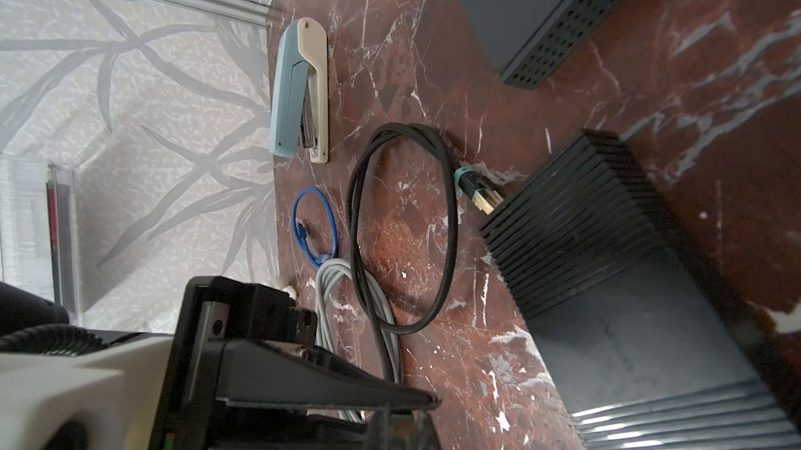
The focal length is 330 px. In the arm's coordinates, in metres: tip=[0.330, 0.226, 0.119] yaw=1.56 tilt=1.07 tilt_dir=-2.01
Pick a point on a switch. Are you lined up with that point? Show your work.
Switch: pixel (622, 274)
Spot straight below the gripper: (562, 357)
Gap right in the picture ≈ 0.022 m
Gap up in the picture ≈ 0.036 m
Picture right, in the arm's axes = (cos(yaw), sin(yaw)) = (cos(1.56), sin(1.56)) = (0.011, 1.000)
Picture up, in the arm's axes = (-sin(yaw), cos(yaw)) = (-1.000, 0.011)
Move = gap right × picture right + gap up × picture up = 0.022 × (0.011, 1.000) + 0.036 × (-1.000, 0.011) = (-0.036, 0.022) m
Goal = tip + move = (0.330, 0.226) + (-0.036, 0.022) = (0.294, 0.248) m
Length of the move = √((-0.036)² + 0.022²) = 0.042 m
Lined up (within 0.02 m)? 0.042 ≥ 0.02, so no
